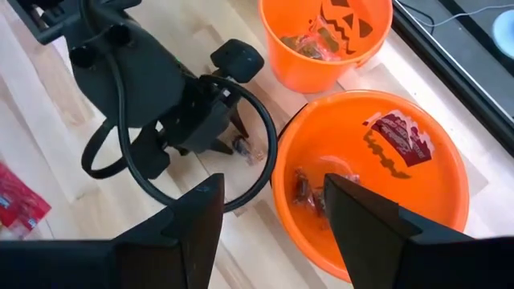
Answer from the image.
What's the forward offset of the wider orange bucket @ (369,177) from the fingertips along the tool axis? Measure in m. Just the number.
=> 0.201
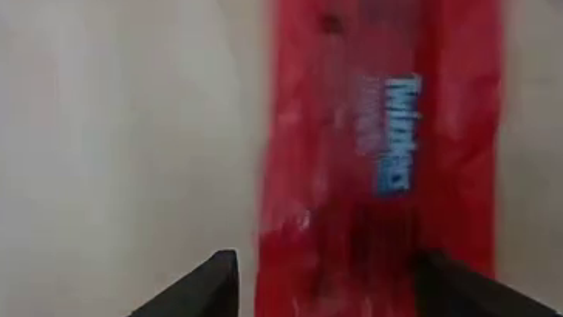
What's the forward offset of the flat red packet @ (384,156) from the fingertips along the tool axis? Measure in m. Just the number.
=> 0.007
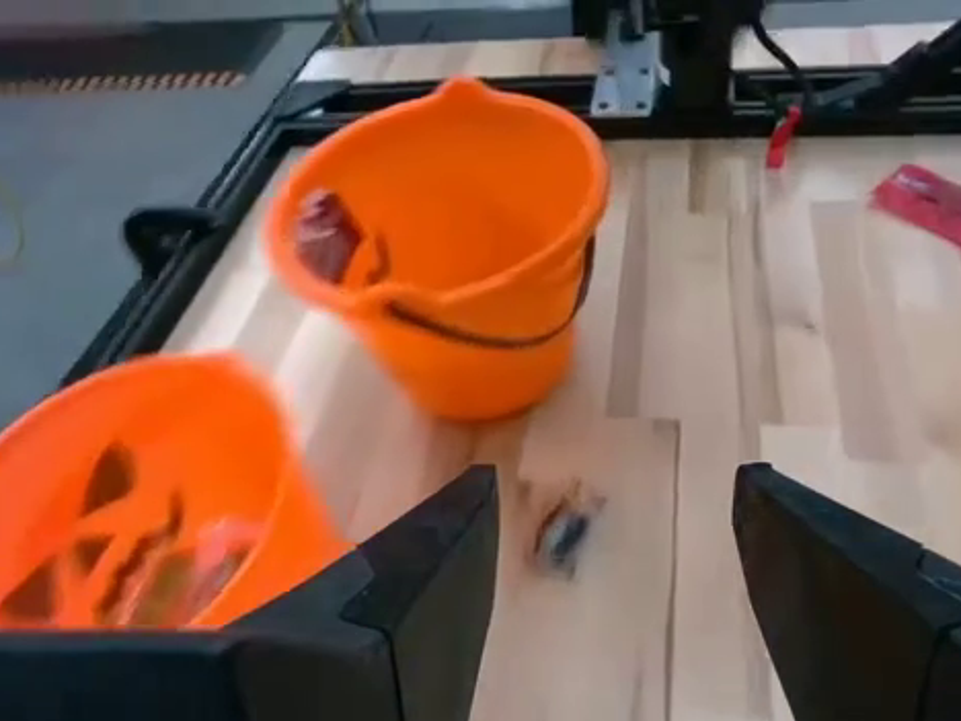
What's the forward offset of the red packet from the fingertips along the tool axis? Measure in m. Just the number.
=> 0.263
